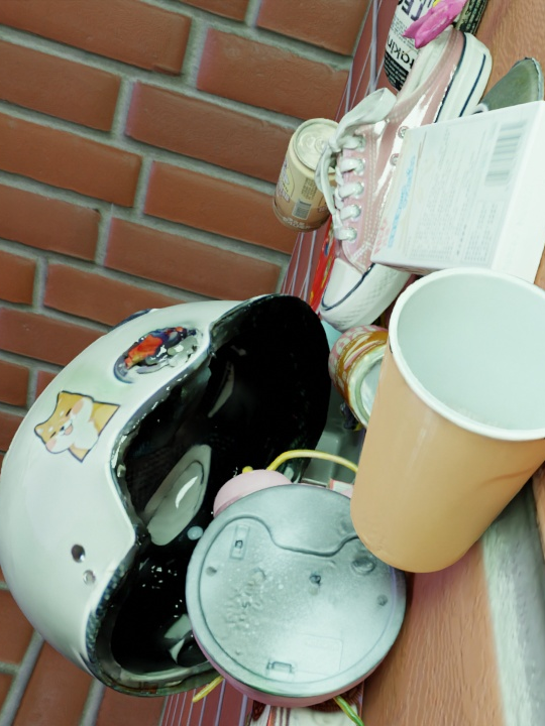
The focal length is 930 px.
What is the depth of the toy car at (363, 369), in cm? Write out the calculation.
Edge pixels: (371, 324), (351, 421)
Actual size parallel to the image plane ≈ 7.9 cm
Size in the image = √((371 − 351)² + (421 − 324)²) = 99 px
Depth = focal length × actual size ÷ size in the image = 930 × 7.9 ÷ 99 = 74.2 cm
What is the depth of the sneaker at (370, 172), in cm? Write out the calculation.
Edge pixels: (455, 28), (335, 328)
Actual size parallel to the image plane ≈ 23.9 cm
Size in the image = √((455 − 335)² + (328 − 28)²) = 323 px
Depth = focal length × actual size ÷ size in the image = 930 × 23.9 ÷ 323 = 68.8 cm
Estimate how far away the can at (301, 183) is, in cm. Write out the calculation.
Edge pixels: (309, 119), (299, 231)
Actual size parallel to the image plane ≈ 10.4 cm
Size in the image = √((309 − 299)² + (231 − 119)²) = 112 px
Depth = focal length × actual size ÷ size in the image = 930 × 10.4 ÷ 112 = 86.4 cm
